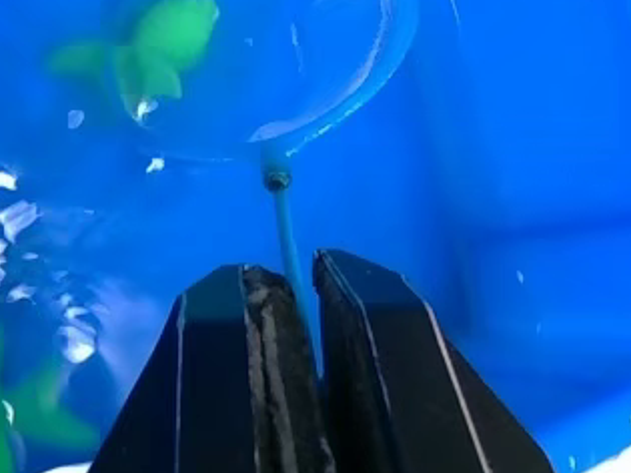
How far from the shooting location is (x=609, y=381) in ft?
0.629

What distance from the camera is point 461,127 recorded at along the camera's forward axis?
0.702 ft

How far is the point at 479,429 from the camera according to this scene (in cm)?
6.6

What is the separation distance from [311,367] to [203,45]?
113 millimetres

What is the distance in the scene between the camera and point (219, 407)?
0.065 meters

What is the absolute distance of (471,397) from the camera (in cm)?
6.9

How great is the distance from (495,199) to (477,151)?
0.014 metres

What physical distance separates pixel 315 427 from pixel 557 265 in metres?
0.156

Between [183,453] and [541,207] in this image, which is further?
[541,207]

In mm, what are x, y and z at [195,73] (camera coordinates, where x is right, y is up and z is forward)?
(-27, 36, 170)

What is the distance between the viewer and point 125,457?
6.1 cm

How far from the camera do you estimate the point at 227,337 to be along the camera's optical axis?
73 mm

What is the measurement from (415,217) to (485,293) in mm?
30

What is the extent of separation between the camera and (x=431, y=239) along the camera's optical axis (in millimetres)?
216

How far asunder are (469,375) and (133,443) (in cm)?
3.0

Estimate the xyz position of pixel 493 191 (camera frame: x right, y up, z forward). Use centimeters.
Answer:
(4.7, 1.2, 21.5)

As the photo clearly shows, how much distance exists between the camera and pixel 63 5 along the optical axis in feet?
0.527

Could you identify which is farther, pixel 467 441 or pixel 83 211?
pixel 83 211

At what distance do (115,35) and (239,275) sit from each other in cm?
9.8

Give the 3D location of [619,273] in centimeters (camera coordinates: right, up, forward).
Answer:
(7.5, -0.9, 20.3)
